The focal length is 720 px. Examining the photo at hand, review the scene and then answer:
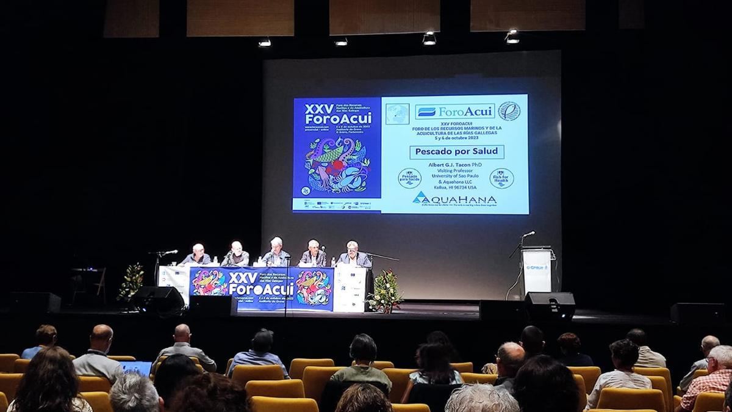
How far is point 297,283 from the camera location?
27.6 ft

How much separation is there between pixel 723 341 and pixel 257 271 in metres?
4.87

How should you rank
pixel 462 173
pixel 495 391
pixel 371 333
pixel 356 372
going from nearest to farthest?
pixel 495 391, pixel 356 372, pixel 371 333, pixel 462 173

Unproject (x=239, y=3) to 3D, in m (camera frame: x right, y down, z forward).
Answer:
(-1.60, -2.55, 9.12)

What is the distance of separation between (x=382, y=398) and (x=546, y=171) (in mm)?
8329

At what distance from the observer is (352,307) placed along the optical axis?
833 centimetres

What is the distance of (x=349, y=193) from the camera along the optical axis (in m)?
10.2

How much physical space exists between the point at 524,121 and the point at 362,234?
2.76 metres

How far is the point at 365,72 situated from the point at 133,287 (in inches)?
177

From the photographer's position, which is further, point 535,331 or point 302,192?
point 302,192

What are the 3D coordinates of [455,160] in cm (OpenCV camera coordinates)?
(123, -63, 995)

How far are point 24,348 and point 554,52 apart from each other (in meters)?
7.61

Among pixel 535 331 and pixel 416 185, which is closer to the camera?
pixel 535 331

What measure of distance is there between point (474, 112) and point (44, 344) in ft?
21.6

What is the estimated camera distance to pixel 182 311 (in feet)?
25.1

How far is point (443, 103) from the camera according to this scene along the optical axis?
33.2 feet

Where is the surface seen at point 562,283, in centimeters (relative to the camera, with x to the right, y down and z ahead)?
(266, 105, 980)

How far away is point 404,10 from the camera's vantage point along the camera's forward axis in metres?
8.97

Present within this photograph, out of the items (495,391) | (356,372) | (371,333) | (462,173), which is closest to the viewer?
(495,391)

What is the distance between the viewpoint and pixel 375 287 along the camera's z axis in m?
8.31

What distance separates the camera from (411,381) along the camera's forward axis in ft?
13.0

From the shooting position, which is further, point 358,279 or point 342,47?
point 342,47

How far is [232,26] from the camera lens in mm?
9125
